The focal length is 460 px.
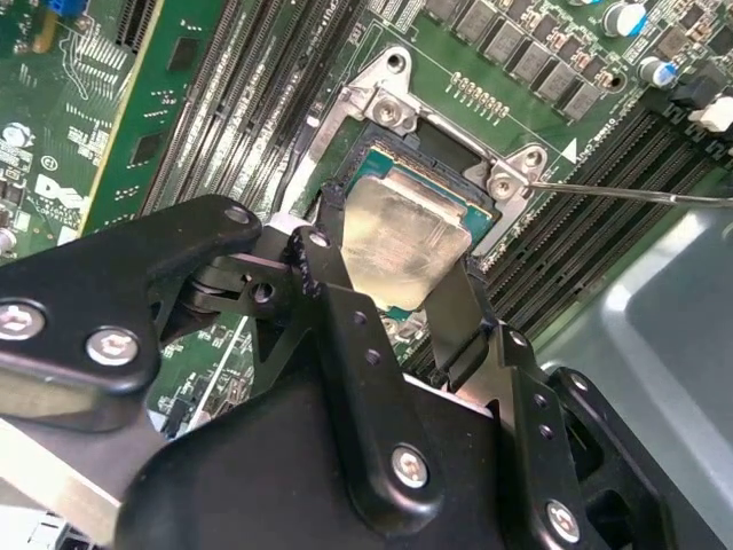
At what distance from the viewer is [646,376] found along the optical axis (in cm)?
15.4

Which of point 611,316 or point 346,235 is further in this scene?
point 611,316

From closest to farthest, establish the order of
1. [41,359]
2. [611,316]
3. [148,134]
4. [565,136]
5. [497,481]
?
[41,359] → [497,481] → [148,134] → [565,136] → [611,316]

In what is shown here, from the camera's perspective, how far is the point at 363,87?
0.14 meters

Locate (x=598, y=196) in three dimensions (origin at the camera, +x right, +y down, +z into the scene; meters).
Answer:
(0.081, -0.027, 0.157)

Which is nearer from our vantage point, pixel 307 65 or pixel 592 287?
pixel 307 65

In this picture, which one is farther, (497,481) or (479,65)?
(479,65)

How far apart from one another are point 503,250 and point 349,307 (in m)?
0.10

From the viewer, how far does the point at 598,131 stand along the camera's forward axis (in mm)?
148

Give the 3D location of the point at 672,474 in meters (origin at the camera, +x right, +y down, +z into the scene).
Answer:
(0.091, 0.059, 0.132)

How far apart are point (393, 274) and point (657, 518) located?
9.5 cm

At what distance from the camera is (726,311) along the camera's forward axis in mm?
142

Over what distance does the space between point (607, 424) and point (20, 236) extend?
200mm

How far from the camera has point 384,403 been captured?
0.07 metres

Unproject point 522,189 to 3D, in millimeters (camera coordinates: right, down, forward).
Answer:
(55, -29, 156)

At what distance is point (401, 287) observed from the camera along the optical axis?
0.16 m

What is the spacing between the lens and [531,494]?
6.8 cm

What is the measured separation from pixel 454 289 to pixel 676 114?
0.08 metres

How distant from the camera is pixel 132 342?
6.3 cm

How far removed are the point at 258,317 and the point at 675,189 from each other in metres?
0.15

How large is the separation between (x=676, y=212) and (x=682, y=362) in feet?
0.18

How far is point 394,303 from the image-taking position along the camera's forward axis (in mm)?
161

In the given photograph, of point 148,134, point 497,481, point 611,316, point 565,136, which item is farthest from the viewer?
point 611,316
